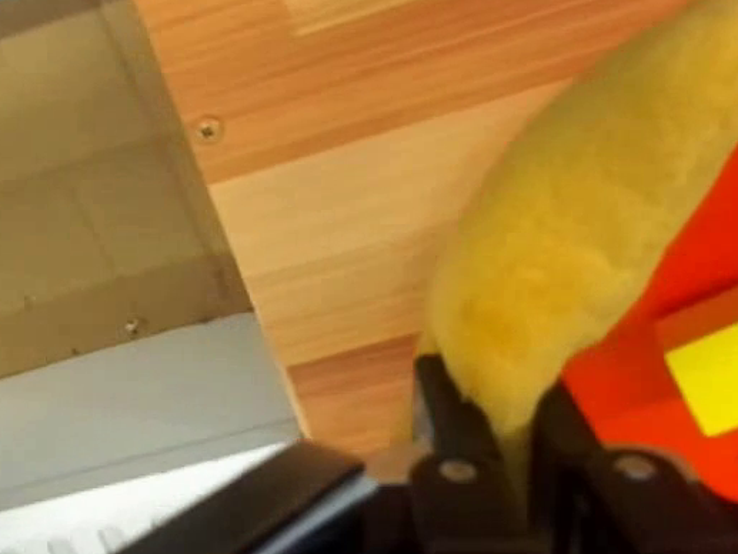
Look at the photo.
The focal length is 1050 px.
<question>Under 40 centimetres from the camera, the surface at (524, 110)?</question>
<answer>yes</answer>
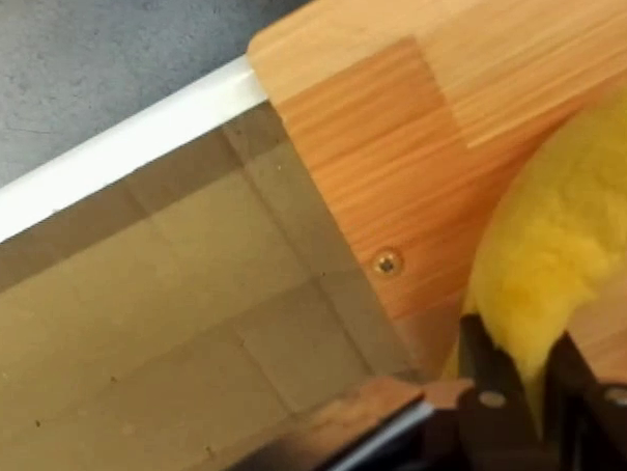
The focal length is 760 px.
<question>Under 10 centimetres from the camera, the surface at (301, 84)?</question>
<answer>no</answer>
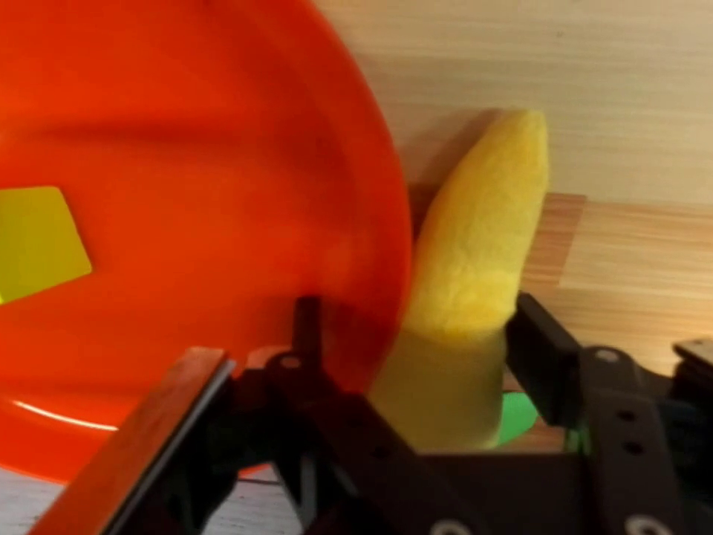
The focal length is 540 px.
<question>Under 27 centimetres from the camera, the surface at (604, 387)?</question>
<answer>yes</answer>
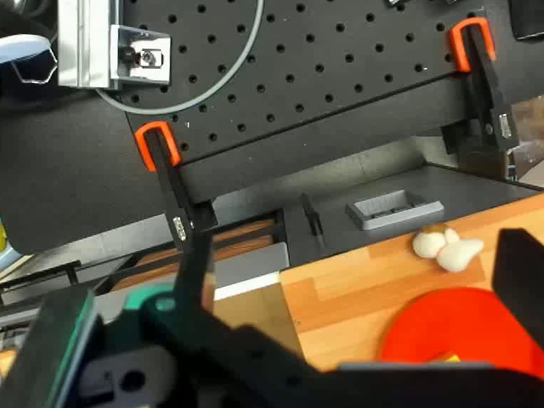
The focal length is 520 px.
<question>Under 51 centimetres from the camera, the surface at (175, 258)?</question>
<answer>no</answer>
